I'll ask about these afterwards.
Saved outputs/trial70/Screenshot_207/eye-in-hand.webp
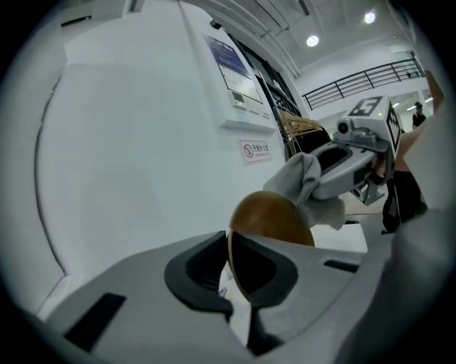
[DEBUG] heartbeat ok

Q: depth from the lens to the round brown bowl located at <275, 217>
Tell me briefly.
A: Around 5.2 inches.
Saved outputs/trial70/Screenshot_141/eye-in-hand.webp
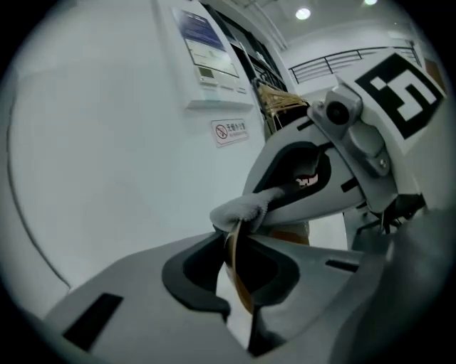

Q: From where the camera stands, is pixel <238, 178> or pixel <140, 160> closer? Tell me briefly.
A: Should be pixel <140, 160>.
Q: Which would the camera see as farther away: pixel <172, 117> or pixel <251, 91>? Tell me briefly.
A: Probably pixel <251, 91>.
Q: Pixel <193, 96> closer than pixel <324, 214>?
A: No
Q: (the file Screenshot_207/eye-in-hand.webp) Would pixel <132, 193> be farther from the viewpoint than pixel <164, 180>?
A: No
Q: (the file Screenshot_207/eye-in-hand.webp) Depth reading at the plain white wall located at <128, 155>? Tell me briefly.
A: 8.3 inches.
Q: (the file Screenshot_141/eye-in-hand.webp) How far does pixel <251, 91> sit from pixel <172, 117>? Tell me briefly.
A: About 21.5 inches, straight-line.
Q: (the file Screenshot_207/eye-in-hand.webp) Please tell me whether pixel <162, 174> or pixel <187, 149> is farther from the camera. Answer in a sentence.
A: That's pixel <187, 149>.
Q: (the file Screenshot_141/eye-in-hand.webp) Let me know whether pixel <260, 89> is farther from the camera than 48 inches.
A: No
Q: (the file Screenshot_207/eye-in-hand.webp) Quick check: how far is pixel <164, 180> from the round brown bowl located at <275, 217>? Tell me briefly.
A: Straight line: 10.8 inches.
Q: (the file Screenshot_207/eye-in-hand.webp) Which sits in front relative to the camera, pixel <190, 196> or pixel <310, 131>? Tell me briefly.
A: Pixel <190, 196>, by the look of it.
